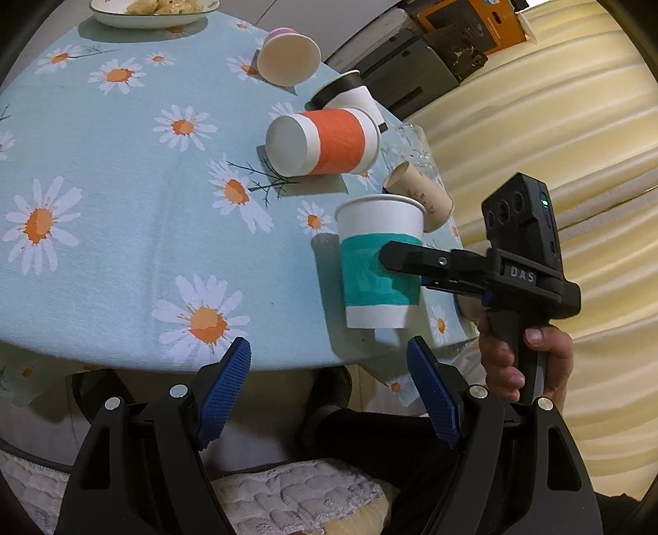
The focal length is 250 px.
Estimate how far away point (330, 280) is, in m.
0.215
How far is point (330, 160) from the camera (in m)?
0.198
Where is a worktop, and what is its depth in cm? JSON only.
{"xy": [123, 230], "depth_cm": 11.2}
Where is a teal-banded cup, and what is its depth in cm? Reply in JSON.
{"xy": [380, 268], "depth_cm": 16.3}
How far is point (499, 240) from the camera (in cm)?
20.0
